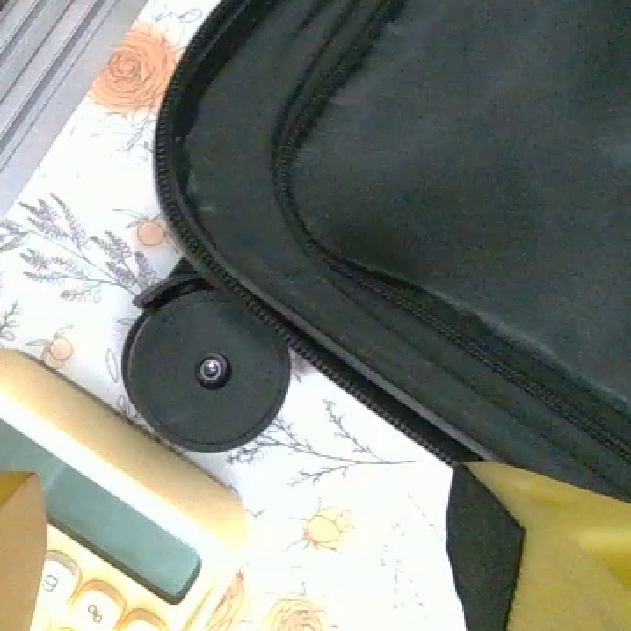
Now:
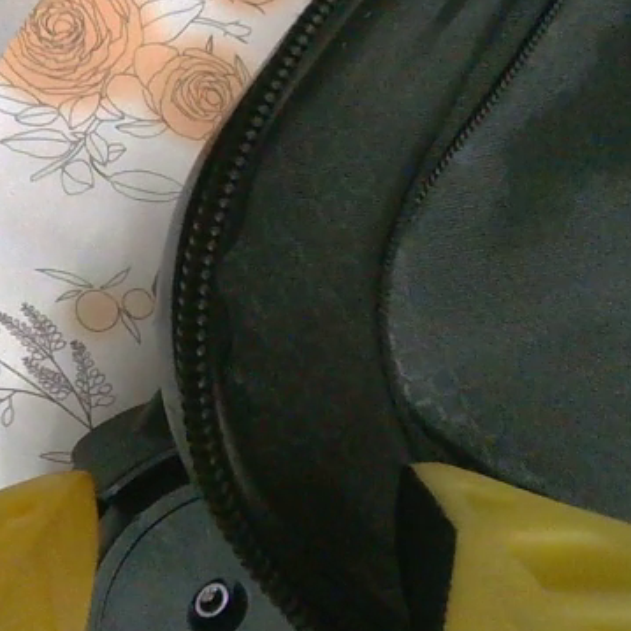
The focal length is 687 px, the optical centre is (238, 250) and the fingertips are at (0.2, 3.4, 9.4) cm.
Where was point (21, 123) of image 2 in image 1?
[103, 125]
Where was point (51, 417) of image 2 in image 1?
[123, 297]
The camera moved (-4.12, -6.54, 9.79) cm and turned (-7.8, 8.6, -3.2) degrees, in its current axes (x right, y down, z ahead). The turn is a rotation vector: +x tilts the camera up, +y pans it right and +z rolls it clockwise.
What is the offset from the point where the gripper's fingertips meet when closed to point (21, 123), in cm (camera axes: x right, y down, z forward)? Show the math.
Same point in image 1: (103, 125)
Lens distortion: small
Without the rotation = (103, 125) rotated by (7.8, -8.6, 3.2) degrees = (-5, 6)
Shift in y = 6 − 123 = -117 px
Pixels from centre = 6 − 250 = -244 px
Depth = (focal length × move down − pixels from centre × move ahead) / shift = (687 × (-6.54) − (-244) × 9.79) / (-117) = (-4492.98 − (-2388.76)) / (-117) = -2104.22 / (-117) = 18.0 cm
Right of the camera = (x − centre x) × depth / focal length = (21 − 238) × 18.0 / 687 = -5.7 cm
Down from the camera = (y − centre y) × depth / focal length = (123 − 250) × 18.0 / 687 = -3.3 cm
From the fingertips = (right, down, depth) − fingertips = (-5.7, -3.3, 18.0) − (0.2, 3.4, 9.4) = (-5.9, -6.7, 8.6) cm
Between the fingers? no
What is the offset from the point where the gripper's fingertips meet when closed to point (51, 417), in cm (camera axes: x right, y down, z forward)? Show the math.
Same point in image 1: (123, 297)
Lens distortion: small
Without the rotation = (123, 297) rotated by (7.8, -8.6, 3.2) degrees = (13, 193)
Shift in y = 193 − 417 = -224 px
Pixels from centre = 193 − 250 = -57 px
Depth = (focal length × move down − pixels from centre × move ahead) / shift = (687 × (-6.54) − (-57) × 9.79) / (-224) = (-4492.98 − (-558.03)) / (-224) = -3934.95 / (-224) = 17.6 cm
Right of the camera = (x − centre x) × depth / focal length = (51 − 238) × 17.6 / 687 = -4.8 cm
Down from the camera = (y − centre y) × depth / focal length = (417 − 250) × 17.6 / 687 = 4.3 cm
From the fingertips = (right, down, depth) − fingertips = (-4.8, 4.3, 17.6) − (0.2, 3.4, 9.4) = (-5.0, 0.9, 8.2) cm
Between the fingers? no
